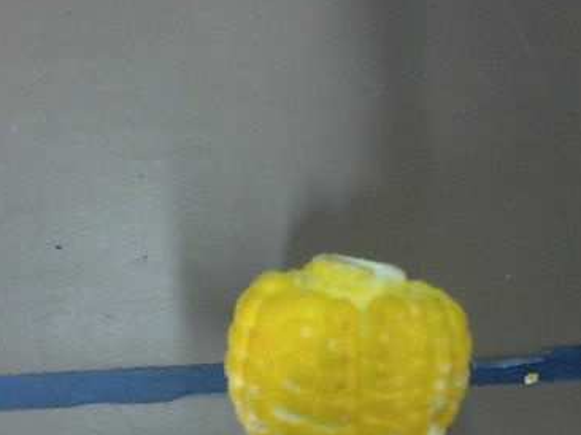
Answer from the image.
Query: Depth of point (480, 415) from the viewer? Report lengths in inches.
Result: In camera coordinates, point (480, 415) has a depth of 8.1 in.
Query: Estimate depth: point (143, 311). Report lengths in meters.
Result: The distance from the camera to point (143, 311) is 0.201 m.
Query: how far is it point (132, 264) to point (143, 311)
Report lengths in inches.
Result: The straight-line distance between point (132, 264) and point (143, 311) is 0.5 in.
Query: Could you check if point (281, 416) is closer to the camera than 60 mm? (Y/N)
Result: N
